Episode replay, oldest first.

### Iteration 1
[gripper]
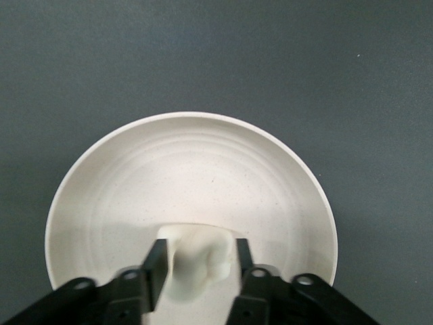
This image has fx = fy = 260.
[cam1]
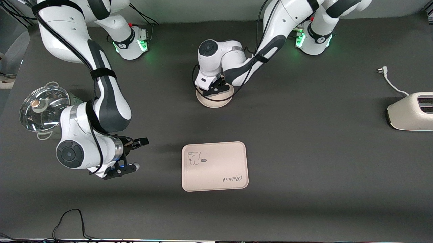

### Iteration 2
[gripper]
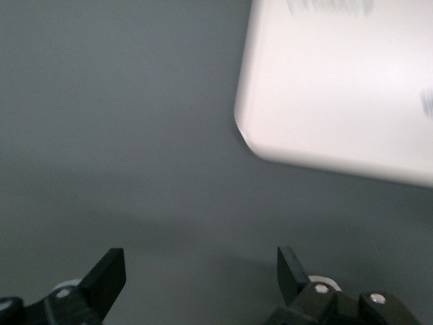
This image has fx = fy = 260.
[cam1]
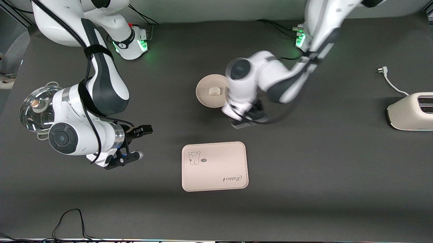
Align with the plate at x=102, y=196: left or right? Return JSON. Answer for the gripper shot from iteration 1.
{"estimate": "left"}

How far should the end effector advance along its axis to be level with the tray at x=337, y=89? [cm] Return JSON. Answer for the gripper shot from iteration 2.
{"estimate_cm": 12.4}

